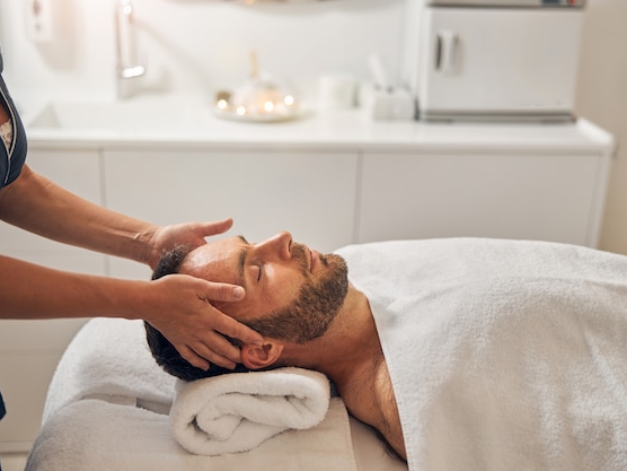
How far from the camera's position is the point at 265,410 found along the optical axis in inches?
48.1

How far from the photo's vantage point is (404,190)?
2.28 meters

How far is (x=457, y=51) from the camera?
239 cm

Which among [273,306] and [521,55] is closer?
[273,306]

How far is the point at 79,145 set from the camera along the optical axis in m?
2.18

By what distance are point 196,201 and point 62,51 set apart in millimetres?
832

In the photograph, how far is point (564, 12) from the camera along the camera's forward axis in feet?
7.78

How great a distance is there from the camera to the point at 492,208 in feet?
7.60

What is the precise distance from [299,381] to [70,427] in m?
0.38

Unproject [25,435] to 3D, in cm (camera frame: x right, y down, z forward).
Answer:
(-82, 57, 228)

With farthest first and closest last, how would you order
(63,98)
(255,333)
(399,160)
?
(63,98) > (399,160) > (255,333)

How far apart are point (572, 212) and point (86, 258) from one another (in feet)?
4.64

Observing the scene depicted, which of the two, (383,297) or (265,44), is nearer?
(383,297)

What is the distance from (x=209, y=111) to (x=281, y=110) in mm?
247

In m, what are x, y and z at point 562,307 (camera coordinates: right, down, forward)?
(0.42, 0.12, 1.34)

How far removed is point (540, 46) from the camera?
2.40m

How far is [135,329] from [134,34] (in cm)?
139

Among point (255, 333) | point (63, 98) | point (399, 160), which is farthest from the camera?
point (63, 98)

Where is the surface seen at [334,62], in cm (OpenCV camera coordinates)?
(7, -60, 275)

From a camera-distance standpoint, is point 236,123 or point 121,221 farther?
point 236,123

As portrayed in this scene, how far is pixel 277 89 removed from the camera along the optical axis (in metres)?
2.57

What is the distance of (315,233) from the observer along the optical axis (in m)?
2.30

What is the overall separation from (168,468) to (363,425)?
0.34 metres
